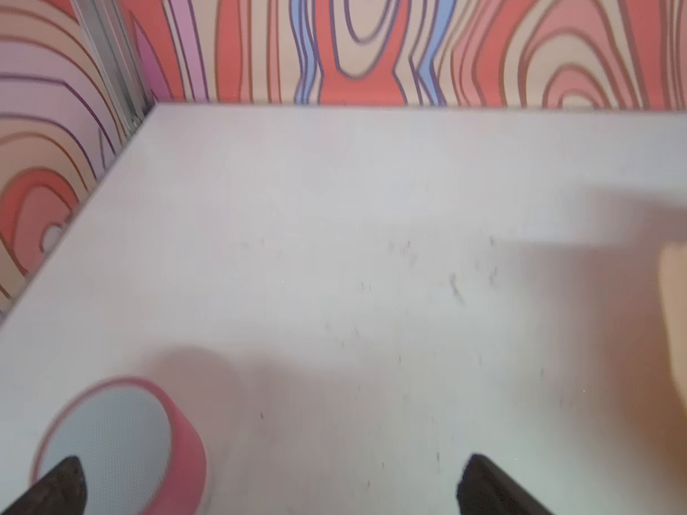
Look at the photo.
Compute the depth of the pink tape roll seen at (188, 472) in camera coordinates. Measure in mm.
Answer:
148mm
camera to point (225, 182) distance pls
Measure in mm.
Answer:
325mm
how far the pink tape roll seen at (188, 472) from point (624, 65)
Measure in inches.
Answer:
18.8in
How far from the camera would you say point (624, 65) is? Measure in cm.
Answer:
40.9cm
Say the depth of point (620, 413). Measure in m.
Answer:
0.222m
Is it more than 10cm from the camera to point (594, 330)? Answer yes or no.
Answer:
yes
